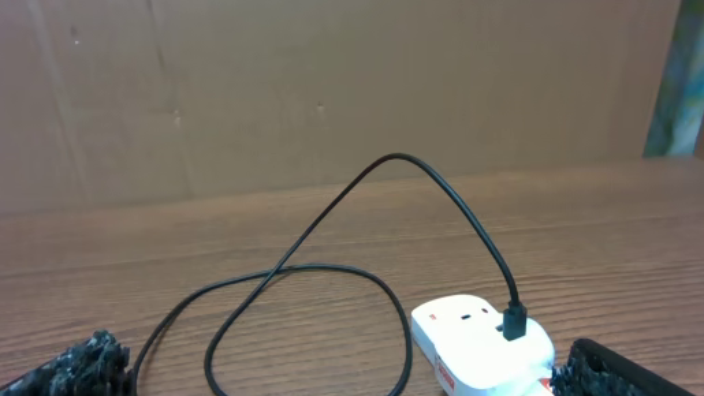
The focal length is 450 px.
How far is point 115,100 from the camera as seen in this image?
57.7cm

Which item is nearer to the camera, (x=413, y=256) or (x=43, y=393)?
(x=43, y=393)

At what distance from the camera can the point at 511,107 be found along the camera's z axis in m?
0.62

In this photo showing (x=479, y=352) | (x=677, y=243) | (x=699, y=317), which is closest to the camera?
(x=479, y=352)

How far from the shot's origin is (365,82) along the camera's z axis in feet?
1.95

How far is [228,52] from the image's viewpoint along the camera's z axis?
56.4 centimetres

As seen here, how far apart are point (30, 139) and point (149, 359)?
41.2 centimetres

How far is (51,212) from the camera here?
2.022 ft

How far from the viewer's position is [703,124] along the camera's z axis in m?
0.65

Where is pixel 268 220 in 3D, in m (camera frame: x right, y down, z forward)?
(-0.105, 0.028, 0.558)

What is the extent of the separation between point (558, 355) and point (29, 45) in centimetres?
66.8

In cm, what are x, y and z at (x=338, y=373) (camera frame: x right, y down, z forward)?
(-1.0, 13.0, 32.9)

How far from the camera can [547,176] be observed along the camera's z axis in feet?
2.07

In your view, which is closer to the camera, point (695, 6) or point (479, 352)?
point (479, 352)

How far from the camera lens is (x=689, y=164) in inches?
25.34

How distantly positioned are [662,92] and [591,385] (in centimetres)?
70.7

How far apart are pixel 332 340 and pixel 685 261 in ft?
1.16

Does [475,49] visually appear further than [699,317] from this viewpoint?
Yes

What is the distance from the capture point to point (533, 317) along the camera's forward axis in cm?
37.3

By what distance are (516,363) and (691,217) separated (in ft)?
1.28

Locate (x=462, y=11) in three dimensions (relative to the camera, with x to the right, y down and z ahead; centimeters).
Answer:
(14.2, -23.9, 56.7)

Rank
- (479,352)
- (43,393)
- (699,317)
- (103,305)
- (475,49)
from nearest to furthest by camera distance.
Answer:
1. (43,393)
2. (479,352)
3. (699,317)
4. (103,305)
5. (475,49)

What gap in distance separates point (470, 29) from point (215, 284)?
44.4 centimetres
